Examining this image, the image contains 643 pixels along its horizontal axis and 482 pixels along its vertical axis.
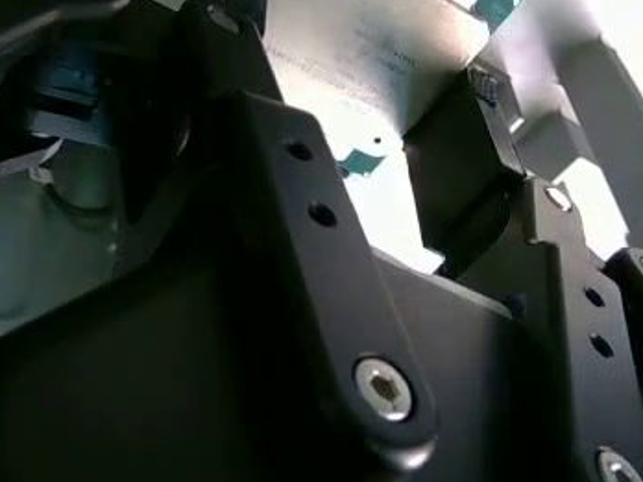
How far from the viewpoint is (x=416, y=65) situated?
14.8 centimetres

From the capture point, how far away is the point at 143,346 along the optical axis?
7.0 centimetres

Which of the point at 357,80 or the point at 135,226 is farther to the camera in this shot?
the point at 357,80

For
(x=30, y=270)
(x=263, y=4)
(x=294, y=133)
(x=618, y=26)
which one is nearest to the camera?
(x=294, y=133)

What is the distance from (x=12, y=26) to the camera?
0.086m

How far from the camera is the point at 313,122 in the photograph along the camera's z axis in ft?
0.317

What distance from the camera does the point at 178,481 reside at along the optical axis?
6.2 centimetres

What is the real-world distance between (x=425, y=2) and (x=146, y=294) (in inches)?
3.55

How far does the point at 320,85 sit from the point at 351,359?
93mm

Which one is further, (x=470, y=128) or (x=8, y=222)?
(x=8, y=222)

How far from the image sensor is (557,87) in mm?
391

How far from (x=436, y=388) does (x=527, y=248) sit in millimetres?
38

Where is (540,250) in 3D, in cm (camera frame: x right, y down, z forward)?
(3.2, 0.1, 11.0)

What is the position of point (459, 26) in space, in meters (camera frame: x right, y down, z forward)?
(0.027, -0.042, 0.142)

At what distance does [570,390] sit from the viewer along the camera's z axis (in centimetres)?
8.5

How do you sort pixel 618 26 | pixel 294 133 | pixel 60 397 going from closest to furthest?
1. pixel 60 397
2. pixel 294 133
3. pixel 618 26

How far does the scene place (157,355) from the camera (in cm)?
7.0

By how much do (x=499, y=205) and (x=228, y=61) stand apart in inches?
2.28

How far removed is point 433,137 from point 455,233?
25mm

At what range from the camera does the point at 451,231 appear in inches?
5.51

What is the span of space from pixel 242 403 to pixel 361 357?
0.039 ft

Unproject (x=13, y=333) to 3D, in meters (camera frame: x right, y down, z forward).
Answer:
(-0.028, 0.008, 0.066)
